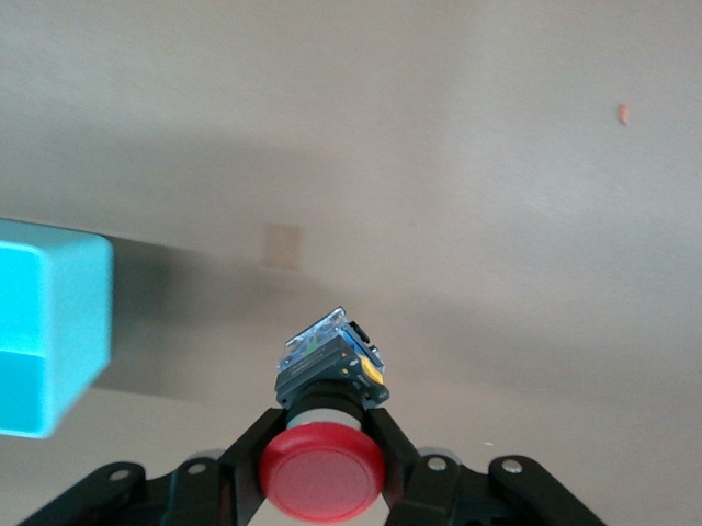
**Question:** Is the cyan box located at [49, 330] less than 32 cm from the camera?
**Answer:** Yes.

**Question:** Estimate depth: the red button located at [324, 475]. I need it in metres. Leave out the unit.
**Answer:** 0.125

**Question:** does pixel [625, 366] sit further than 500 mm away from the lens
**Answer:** No.

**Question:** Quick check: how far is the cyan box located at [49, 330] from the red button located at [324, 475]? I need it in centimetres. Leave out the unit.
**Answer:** 17.9

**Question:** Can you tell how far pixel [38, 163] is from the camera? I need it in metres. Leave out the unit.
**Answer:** 0.264

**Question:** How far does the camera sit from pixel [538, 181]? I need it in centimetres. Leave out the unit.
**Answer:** 27.2

